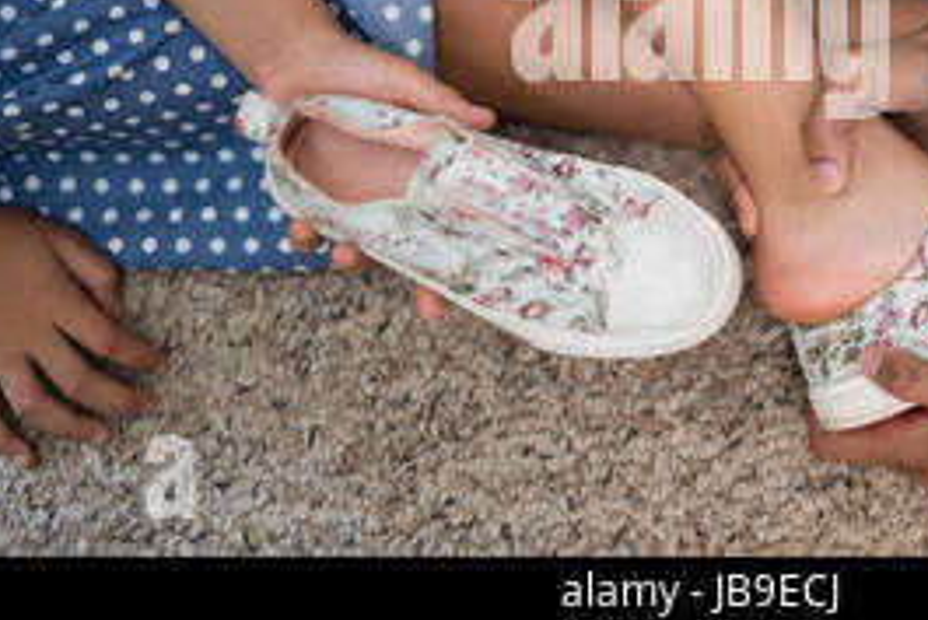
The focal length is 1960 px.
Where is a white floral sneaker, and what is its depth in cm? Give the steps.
Location: (506, 225)
Edge pixels: (236, 124), (733, 306)
Span in pixels = sqrt((733 - 236)**2 + (306 - 124)**2) = 529 px
Physical span ~ 22.0 cm
Distance from the camera = focal length * physical span / span in pixels = 1960 * 22.0 / 529 = 81.5 cm
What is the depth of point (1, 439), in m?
0.908
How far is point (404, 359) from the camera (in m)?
0.930
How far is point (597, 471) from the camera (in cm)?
90.5
